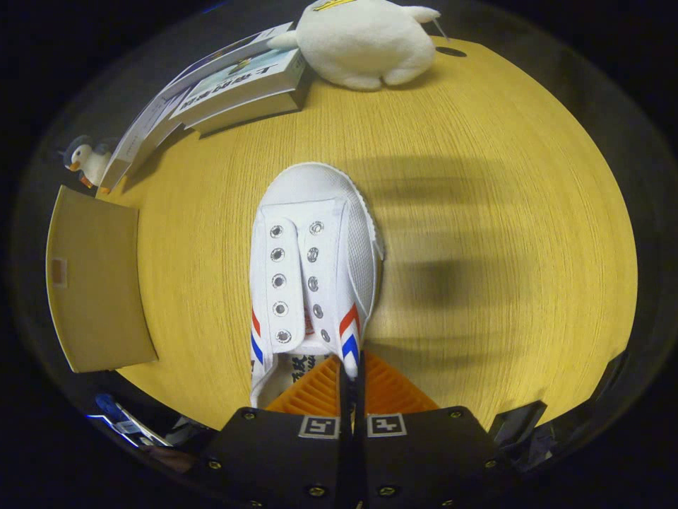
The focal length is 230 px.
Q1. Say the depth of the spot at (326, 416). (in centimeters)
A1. 7 centimetres

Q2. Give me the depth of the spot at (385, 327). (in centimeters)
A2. 17 centimetres

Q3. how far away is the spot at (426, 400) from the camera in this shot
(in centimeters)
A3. 8 centimetres

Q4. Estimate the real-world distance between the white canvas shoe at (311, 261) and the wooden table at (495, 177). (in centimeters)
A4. 18 centimetres

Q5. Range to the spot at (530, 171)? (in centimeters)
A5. 15 centimetres

